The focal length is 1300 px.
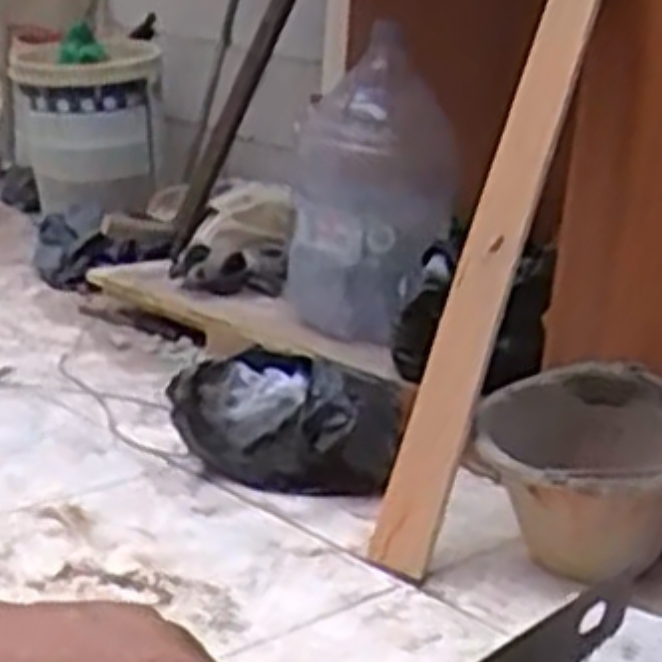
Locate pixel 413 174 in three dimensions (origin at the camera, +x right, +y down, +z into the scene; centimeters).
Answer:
(12.0, -22.5, 188.7)

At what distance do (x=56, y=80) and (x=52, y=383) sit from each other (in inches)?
32.28

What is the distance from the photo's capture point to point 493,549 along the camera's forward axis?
57.45 inches

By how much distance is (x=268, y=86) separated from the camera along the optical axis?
2773 mm

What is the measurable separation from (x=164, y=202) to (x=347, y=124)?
0.845 m

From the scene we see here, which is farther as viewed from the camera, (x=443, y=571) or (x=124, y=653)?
(x=443, y=571)

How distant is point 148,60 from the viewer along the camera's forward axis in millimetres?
2588

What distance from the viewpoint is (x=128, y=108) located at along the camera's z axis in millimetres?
2583

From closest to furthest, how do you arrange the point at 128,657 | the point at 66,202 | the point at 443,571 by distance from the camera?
the point at 128,657, the point at 443,571, the point at 66,202

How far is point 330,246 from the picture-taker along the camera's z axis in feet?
6.145

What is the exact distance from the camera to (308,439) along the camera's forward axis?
1545 mm

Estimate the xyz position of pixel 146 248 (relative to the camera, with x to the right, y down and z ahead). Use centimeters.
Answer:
(-33.4, -14.9, 239.5)

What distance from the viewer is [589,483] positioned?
1254 mm

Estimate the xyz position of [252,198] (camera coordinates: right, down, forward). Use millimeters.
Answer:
(-155, -263, 2617)

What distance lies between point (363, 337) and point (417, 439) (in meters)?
0.403

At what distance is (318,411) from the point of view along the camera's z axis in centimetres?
153.2

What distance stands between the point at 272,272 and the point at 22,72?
29.61 inches

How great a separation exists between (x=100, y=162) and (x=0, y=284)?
1.201 feet

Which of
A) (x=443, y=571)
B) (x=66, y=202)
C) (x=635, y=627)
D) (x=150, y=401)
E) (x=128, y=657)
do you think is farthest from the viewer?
(x=66, y=202)

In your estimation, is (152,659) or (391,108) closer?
(152,659)

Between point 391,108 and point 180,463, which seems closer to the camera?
point 180,463

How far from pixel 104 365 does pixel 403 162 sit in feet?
1.766

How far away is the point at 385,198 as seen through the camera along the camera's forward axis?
1887 millimetres
